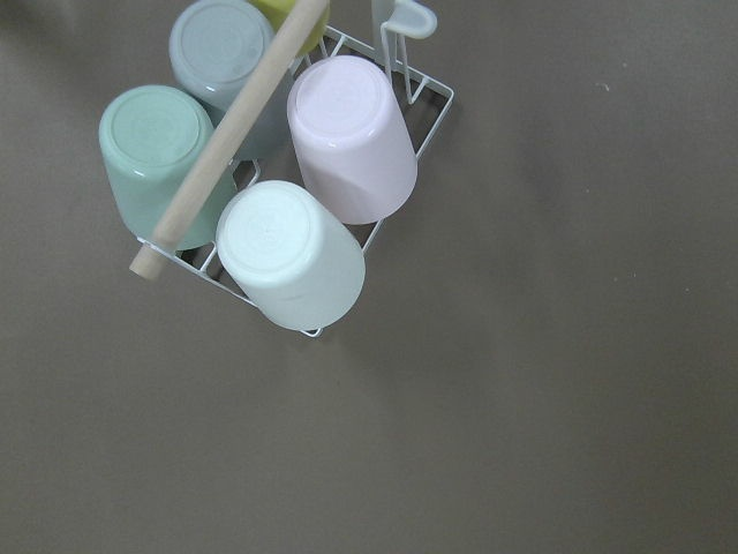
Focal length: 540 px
Question: For this image, determine the depth of pixel x=121, y=319. Report lengths in millimeters. Reply in plain English.
Answer: 424 millimeters or so.

Question: Estimate how far pixel x=475, y=140 lies from pixel x=121, y=319 in the physical scene. Report lengths in millimeters. Reply in plain English.
Answer: I get 316 millimeters.

Question: Depth estimate for pixel x=554, y=346, please. Report lengths in millimeters. Reply in plain English.
Answer: Roughly 408 millimeters.

Question: 180 millimeters: is pixel x=418, y=319 farther than that from the camera? Yes or no?
Answer: yes

Question: What distance is pixel x=213, y=298 from the camera at in millimeters? Reply in plain English.
Answer: 421 millimeters, roughly.

Question: Report the depth value at pixel x=200, y=313. Report lengths in millimeters. Reply in plain English.
Answer: Approximately 420 millimeters.

